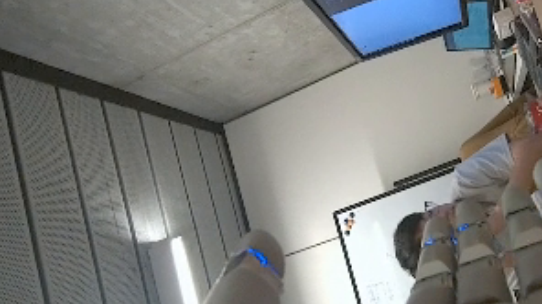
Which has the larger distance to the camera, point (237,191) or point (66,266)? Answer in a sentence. My answer is point (237,191).
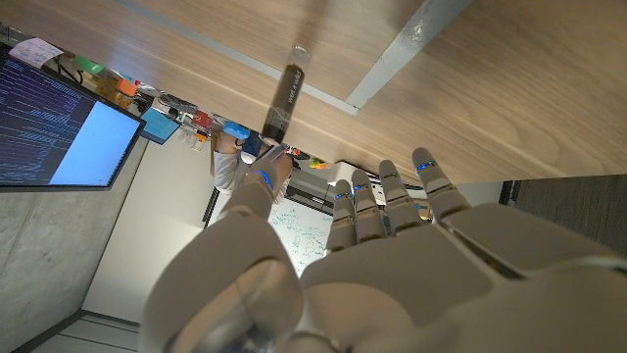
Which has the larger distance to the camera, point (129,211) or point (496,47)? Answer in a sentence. My answer is point (129,211).
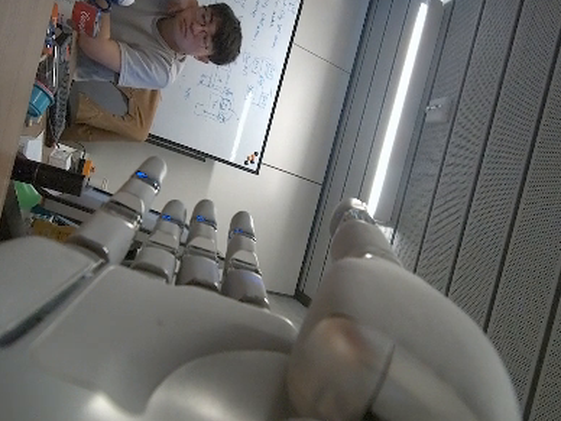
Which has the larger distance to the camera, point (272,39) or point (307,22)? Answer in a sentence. My answer is point (307,22).
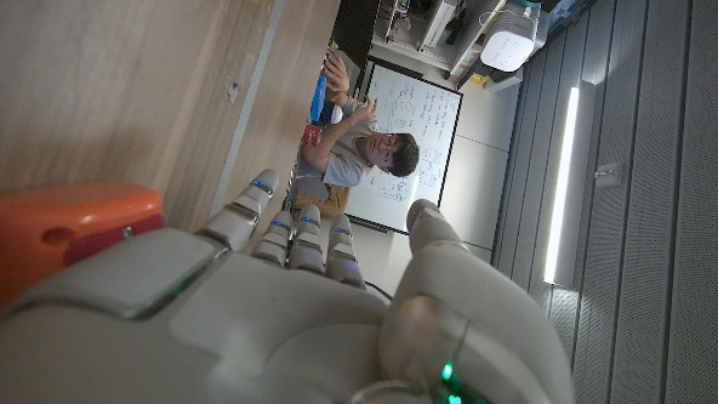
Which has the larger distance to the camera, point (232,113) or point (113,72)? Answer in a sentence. My answer is point (232,113).
